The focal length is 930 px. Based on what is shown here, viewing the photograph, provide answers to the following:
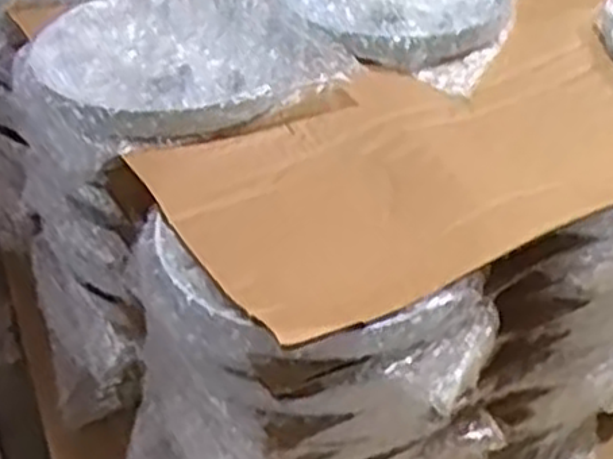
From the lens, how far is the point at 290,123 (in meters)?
0.450

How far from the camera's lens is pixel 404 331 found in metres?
0.355

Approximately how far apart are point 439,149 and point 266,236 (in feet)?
0.339

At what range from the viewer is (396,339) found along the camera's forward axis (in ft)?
1.164

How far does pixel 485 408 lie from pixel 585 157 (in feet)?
0.424

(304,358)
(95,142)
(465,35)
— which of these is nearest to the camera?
(304,358)

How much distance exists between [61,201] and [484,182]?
0.213 meters

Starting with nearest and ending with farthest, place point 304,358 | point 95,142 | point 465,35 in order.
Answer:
point 304,358 → point 95,142 → point 465,35

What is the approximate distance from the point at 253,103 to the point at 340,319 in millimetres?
134

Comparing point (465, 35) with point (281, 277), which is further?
point (465, 35)

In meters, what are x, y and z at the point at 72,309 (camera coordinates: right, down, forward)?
(-0.130, 0.044, 0.530)

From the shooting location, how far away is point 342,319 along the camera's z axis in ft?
1.132

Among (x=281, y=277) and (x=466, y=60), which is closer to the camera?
(x=281, y=277)

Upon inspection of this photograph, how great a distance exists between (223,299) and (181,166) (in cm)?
8.8

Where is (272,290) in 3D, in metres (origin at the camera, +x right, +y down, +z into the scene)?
(-0.013, 0.024, 0.371)

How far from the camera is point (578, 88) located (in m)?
0.475

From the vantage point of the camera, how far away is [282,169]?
1.400 feet

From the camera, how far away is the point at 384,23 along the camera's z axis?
1.657ft

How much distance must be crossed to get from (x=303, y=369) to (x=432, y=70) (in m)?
0.201

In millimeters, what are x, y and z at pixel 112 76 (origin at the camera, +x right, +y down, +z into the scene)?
(-95, -76, 465)

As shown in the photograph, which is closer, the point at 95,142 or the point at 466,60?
the point at 95,142

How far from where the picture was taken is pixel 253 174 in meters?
0.422

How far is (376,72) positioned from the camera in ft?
1.517
